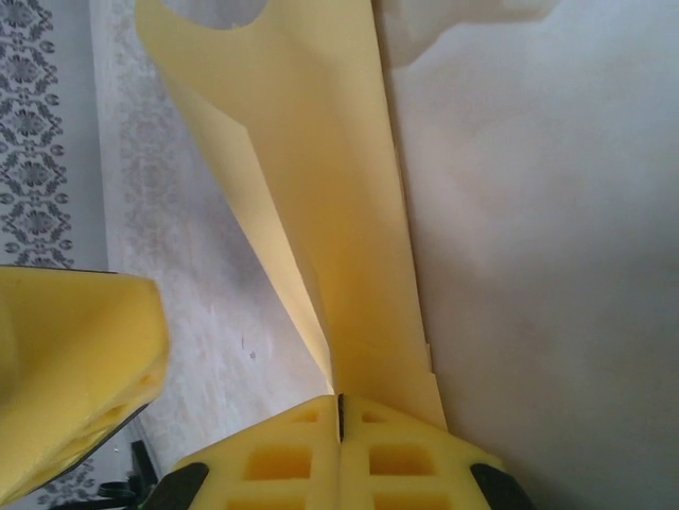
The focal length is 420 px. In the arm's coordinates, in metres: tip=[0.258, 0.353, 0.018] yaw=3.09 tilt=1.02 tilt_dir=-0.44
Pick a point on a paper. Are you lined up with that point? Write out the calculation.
Paper: at (279, 96)
Spot straight below the gripper: (373, 406)
Gap right in the picture ≈ -0.011 m
Gap up in the picture ≈ 0.071 m
Picture right, in the arm's axes = (cos(yaw), sin(yaw)) = (cos(3.09), sin(3.09)) = (-0.999, 0.052)
Picture up, in the arm's axes = (-sin(yaw), cos(yaw)) = (-0.052, -0.999)
Move = gap right × picture right + gap up × picture up = -0.011 × (-0.999, 0.052) + 0.071 × (-0.052, -0.999) = (0.007, -0.072) m
Goal = tip + move = (0.258, 0.353) + (0.007, -0.072) = (0.265, 0.281) m
Length of the move = √(0.007² + (-0.072)²) = 0.072 m
Lined up (within 0.02 m)? 0.072 ≥ 0.02, so no
